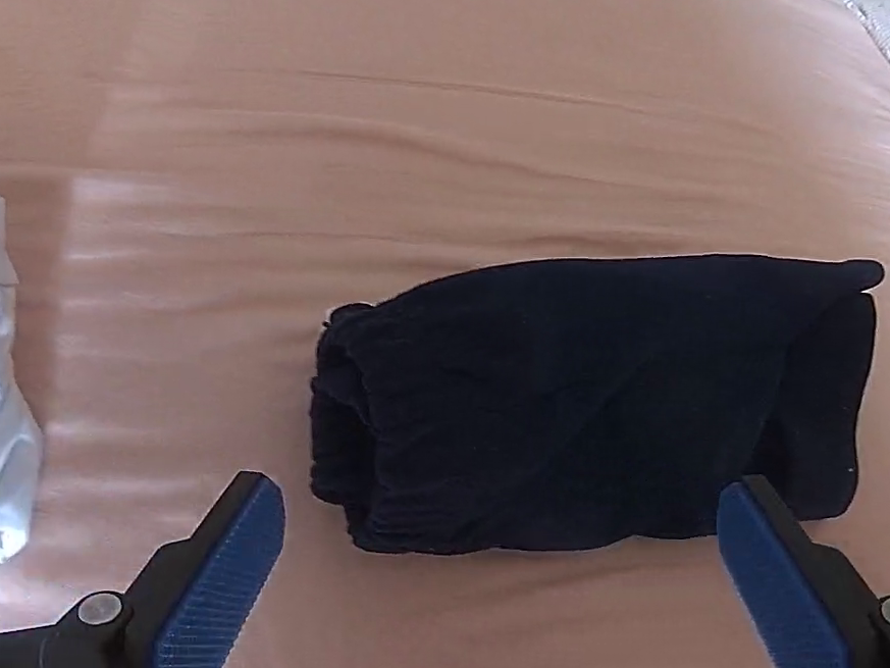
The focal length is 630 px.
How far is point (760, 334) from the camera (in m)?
0.241
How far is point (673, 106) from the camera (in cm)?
38.5
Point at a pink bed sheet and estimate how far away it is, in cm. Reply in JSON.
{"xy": [277, 49], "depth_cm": 30.9}
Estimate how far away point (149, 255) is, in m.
0.236
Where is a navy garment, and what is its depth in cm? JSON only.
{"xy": [560, 403], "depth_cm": 20.9}
